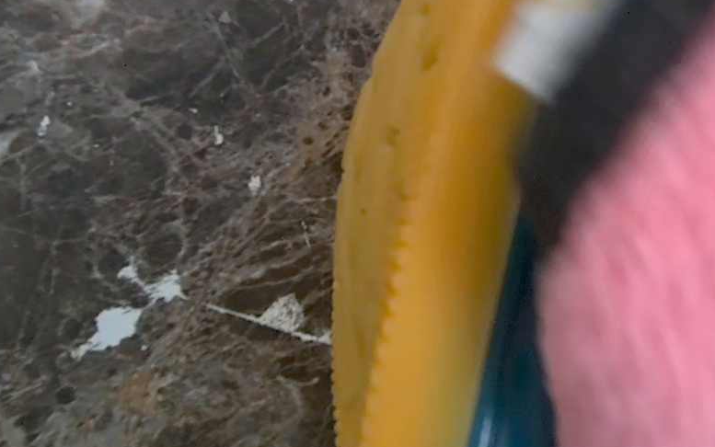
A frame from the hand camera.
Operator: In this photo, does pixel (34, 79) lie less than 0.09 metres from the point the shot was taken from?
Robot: No
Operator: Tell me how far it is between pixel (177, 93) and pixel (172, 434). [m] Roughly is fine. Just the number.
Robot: 0.07
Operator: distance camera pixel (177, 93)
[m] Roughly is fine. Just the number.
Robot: 0.15
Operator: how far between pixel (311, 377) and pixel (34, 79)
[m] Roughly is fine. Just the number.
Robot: 0.09
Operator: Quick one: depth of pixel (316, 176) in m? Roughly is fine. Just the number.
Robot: 0.15
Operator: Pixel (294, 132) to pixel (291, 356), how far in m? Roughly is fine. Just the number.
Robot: 0.05
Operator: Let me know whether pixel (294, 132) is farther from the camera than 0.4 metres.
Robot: No
